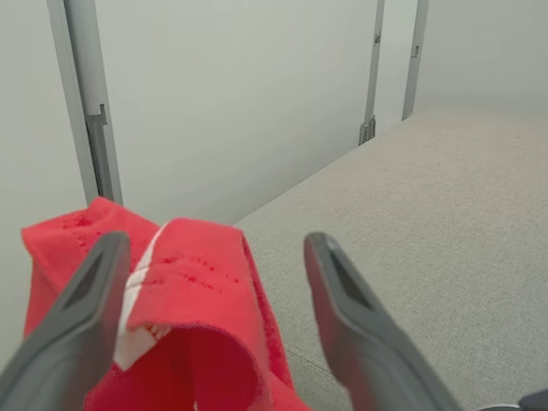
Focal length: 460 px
How far away from the viewer does pixel column 330, row 100 sit? Answer: About 1377 mm from the camera.
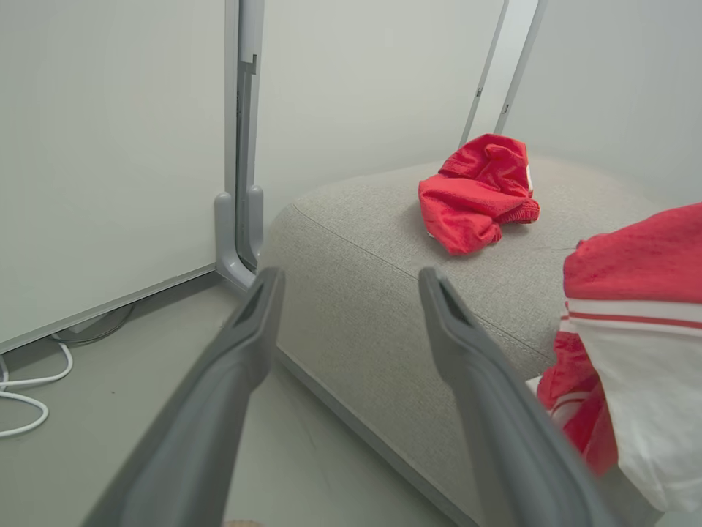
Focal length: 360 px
How far away from the viewer does pixel column 611, row 60 sit? Answer: About 1109 mm from the camera.
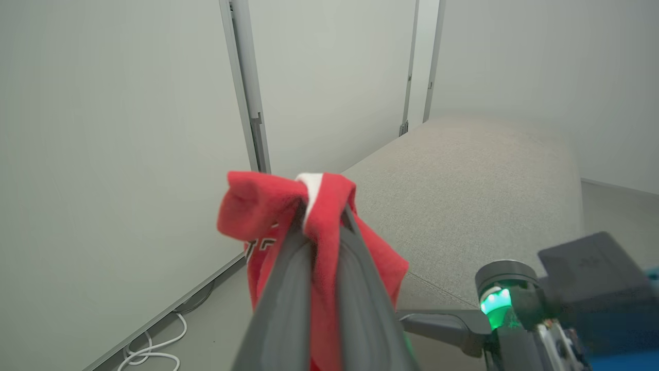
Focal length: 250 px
How far away from the viewer does pixel column 432, row 59 sit? Answer: About 1388 mm from the camera.
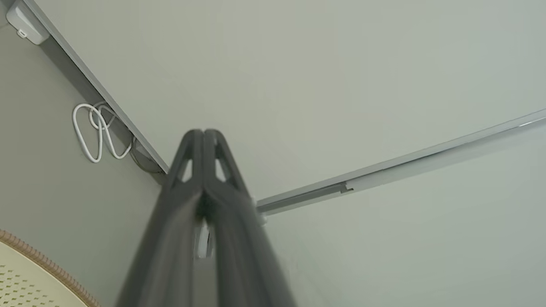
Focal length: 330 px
How far away from the viewer does pixel column 407, row 55 sit? Answer: About 727 mm from the camera.
